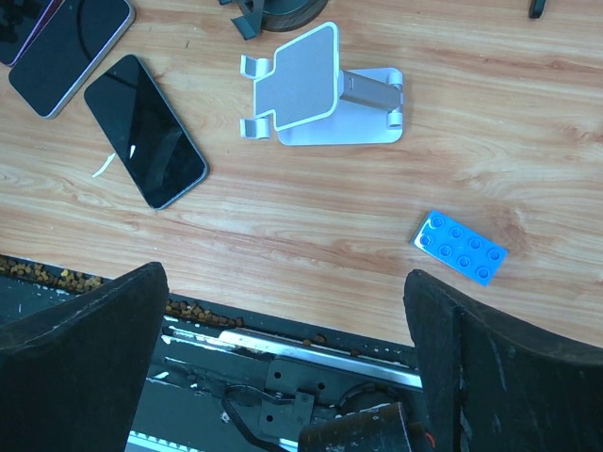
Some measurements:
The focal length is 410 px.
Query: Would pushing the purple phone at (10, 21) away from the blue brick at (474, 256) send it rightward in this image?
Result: No
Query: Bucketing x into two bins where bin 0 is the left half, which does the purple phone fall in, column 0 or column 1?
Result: Column 0
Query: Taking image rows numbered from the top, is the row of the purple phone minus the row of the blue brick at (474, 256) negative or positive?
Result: Negative
